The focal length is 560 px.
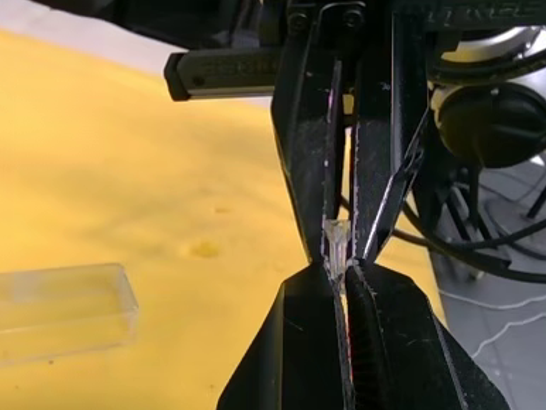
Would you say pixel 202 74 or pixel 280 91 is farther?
pixel 202 74

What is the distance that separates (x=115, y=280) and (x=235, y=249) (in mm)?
85

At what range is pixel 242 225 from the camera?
38.8 cm

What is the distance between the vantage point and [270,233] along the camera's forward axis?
0.388m

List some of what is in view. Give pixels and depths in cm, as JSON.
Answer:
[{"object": "cover", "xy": [26, 314], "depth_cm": 27.1}, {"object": "tiny pale fuse", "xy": [335, 242], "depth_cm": 9.2}]

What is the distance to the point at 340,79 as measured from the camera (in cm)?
13.0

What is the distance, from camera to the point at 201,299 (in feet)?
1.034

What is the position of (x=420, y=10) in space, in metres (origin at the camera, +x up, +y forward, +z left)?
(0.050, 0.144, -0.038)

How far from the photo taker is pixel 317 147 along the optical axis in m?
0.116

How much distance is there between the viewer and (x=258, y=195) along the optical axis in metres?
0.425

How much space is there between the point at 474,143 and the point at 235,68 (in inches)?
7.88

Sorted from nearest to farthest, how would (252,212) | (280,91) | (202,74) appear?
(280,91)
(202,74)
(252,212)

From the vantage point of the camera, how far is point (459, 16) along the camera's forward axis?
146 mm

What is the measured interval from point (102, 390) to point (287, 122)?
0.591 ft

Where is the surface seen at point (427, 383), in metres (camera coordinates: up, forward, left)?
(-0.021, 0.063, -0.018)

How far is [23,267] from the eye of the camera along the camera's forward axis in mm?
297

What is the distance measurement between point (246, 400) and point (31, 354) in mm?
224

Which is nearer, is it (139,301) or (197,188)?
(139,301)
